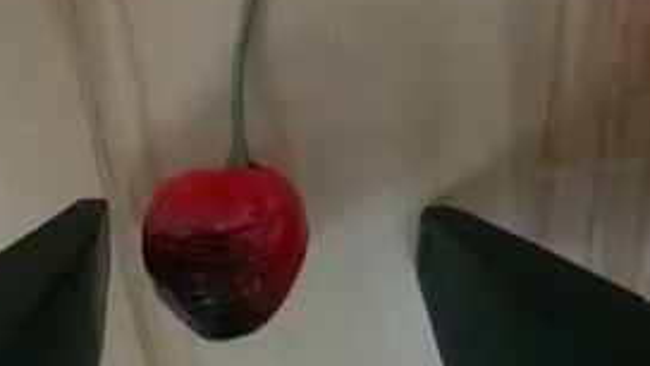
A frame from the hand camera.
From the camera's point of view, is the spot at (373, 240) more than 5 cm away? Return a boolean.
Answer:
True
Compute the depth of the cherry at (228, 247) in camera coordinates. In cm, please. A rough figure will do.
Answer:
About 9 cm
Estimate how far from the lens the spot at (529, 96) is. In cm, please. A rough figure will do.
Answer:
About 11 cm
